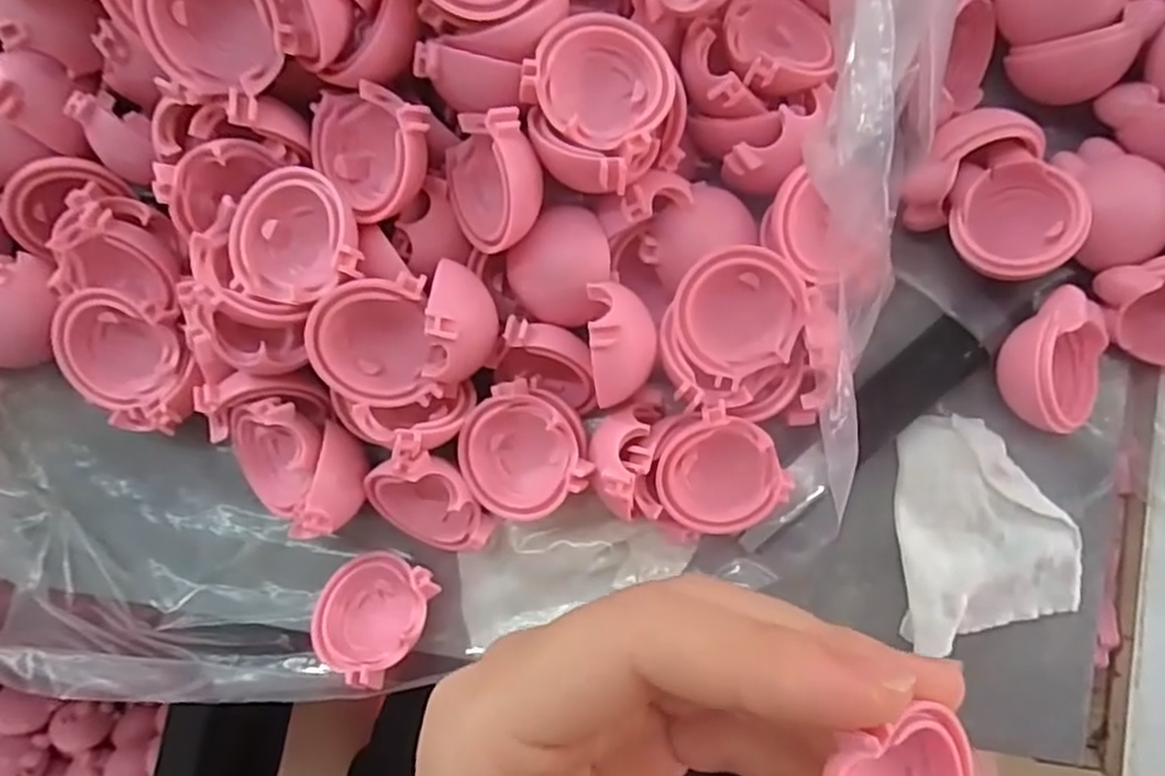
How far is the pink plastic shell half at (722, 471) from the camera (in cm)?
17.8
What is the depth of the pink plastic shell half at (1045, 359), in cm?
17.9
